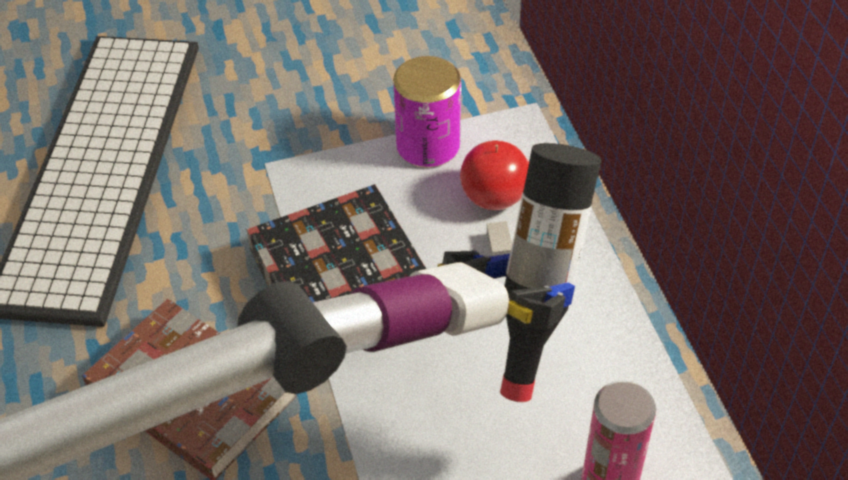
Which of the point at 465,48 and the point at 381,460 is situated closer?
the point at 381,460

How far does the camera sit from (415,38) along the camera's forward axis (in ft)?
5.10

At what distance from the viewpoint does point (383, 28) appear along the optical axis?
1567mm

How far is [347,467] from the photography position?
3.809ft

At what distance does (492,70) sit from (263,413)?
0.56 m

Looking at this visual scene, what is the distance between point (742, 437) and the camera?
5.886ft

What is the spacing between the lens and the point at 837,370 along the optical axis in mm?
1465

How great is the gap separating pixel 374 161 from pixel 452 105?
126mm

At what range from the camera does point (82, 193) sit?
4.492ft

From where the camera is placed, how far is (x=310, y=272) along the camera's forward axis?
1264mm

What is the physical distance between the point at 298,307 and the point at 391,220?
439 mm

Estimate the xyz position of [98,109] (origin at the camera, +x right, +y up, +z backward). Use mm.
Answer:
(-384, 154, -1455)

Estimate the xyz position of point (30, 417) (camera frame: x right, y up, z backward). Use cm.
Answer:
(-25.2, -11.3, -78.8)

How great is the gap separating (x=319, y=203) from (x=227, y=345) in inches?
19.16

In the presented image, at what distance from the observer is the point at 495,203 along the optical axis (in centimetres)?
132.8

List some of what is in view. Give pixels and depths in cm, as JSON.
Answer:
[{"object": "can", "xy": [619, 432], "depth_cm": 103.0}, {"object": "block", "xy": [498, 238], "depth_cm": 131.3}]

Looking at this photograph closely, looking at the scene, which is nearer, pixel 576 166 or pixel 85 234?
pixel 576 166
